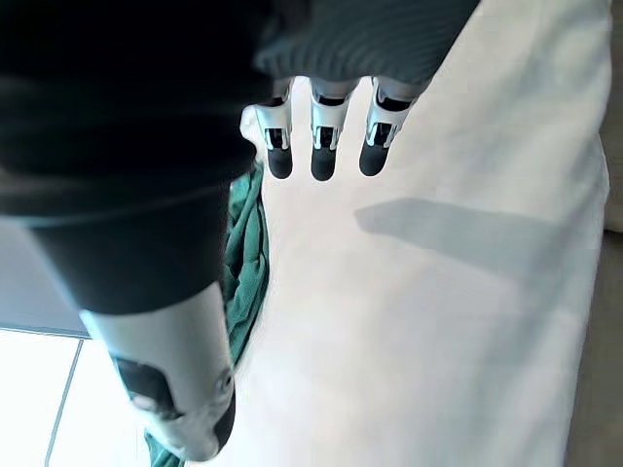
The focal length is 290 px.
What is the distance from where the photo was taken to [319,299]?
0.23 m

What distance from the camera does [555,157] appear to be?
170 mm

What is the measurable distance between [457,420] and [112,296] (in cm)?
17.3

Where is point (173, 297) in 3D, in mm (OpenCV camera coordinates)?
(-27, 11, 60)

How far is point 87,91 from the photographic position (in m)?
0.04

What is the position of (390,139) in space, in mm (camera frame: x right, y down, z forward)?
(42, -51, 142)

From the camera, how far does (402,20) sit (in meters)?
0.06

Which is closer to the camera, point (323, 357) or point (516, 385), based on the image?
point (516, 385)

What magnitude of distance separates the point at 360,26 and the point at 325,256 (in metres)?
0.18

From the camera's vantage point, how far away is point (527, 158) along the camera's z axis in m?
0.17

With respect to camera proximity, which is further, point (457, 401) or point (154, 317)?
point (457, 401)

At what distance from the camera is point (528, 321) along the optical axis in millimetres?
157

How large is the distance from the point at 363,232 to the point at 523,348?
4.57 inches

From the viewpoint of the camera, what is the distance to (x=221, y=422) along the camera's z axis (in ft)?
0.26

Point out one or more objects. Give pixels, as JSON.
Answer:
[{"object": "teal cloth", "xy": [247, 254]}]

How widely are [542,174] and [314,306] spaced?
6.64 inches

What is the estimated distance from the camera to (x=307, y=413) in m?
0.20

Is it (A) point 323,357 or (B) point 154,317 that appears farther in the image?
(A) point 323,357
